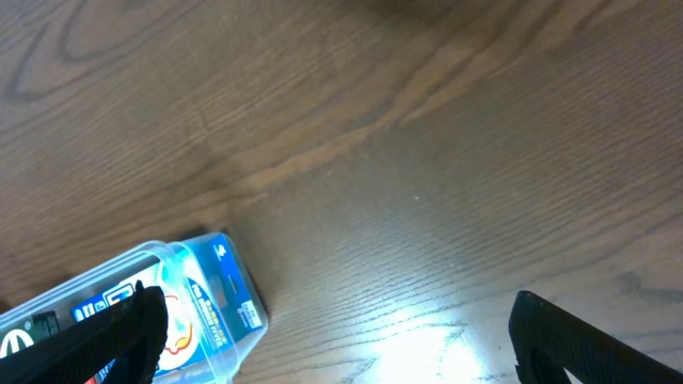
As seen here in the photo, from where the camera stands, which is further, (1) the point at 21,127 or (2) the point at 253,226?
(1) the point at 21,127

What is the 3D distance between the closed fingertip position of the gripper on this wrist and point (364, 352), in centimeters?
25.6

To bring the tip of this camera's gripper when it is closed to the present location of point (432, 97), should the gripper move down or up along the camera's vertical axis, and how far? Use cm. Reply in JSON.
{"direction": "up", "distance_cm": 11.1}

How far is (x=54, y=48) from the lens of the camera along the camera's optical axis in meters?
0.378

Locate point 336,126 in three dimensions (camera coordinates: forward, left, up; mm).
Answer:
(307, 1, 57)

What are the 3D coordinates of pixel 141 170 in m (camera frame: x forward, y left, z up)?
(0.365, 0.209, 0.022)

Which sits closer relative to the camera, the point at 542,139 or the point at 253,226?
the point at 542,139

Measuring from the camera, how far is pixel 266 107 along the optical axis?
0.322 metres

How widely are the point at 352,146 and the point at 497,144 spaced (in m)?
0.119

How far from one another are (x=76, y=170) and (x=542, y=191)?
18.58 inches

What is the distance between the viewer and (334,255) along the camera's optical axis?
1.049 feet

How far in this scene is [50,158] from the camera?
0.395 m

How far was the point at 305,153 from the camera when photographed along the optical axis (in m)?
0.317

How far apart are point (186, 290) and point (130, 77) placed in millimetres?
235

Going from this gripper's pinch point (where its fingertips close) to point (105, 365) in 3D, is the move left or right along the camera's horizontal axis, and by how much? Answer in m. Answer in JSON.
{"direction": "left", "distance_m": 0.045}

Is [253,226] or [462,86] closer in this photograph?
[462,86]

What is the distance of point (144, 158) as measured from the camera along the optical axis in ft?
1.190

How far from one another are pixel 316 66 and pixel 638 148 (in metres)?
0.258

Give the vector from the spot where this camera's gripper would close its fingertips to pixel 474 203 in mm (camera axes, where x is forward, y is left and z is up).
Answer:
(189, -112, 24)

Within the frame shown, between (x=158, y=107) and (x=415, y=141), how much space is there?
26.0 centimetres

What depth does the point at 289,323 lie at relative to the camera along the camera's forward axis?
0.339 m

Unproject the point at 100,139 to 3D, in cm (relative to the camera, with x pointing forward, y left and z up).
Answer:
(37.4, 25.9, 5.6)

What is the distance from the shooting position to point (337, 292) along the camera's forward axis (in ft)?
1.058

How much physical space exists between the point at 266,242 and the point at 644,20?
346mm

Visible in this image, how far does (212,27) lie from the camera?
0.328 m
